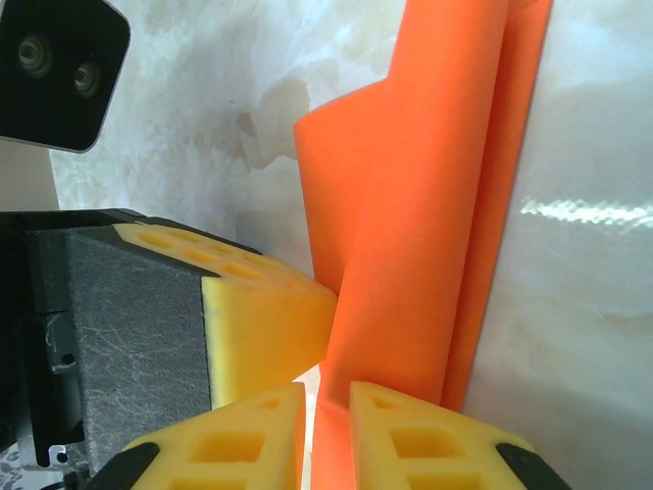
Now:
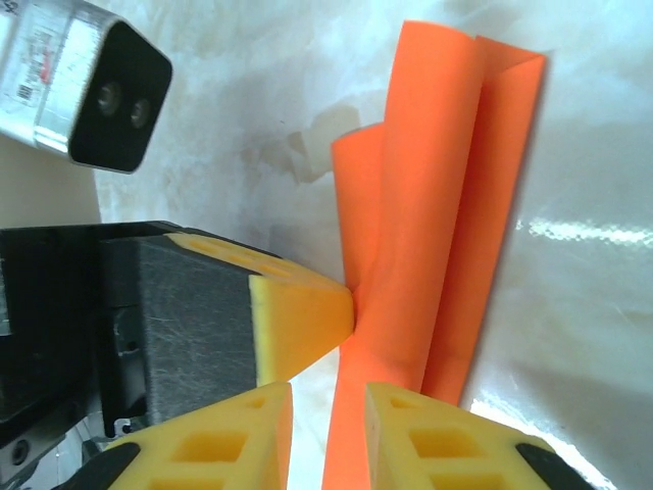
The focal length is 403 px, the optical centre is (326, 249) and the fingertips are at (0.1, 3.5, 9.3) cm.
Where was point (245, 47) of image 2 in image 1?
[192, 20]
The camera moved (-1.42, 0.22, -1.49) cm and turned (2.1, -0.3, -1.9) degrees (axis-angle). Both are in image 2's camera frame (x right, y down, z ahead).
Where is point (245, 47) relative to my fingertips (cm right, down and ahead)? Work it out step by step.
Match in image 1: (192, 20)
Lens distortion: small
Corrected for the turn = (192, 20) rotated by (-2.1, 0.3, 1.9) degrees = (204, 35)
Parallax in x = 204 - 245 = -41 px
Pixels from centre = 204 - 326 = -122 px
Depth = (focal length * move right - pixels from centre * move ahead) / parallax = (403 * (-1.42) - (-122) * (-1.49)) / (-41) = (-572.26 - 181.78) / (-41) = -754.04 / (-41) = 18.4 cm
Right of the camera = (x - centre x) * depth / focal length = (245 - 326) * 18.4 / 403 = -3.7 cm
Down from the camera = (y - centre y) * depth / focal length = (47 - 249) * 18.4 / 403 = -9.2 cm
From the fingertips = (right, down, depth) - fingertips = (-3.7, -9.2, 18.4) - (0.1, 3.5, 9.3) = (-3.8, -12.7, 9.1) cm
Between the fingers? no
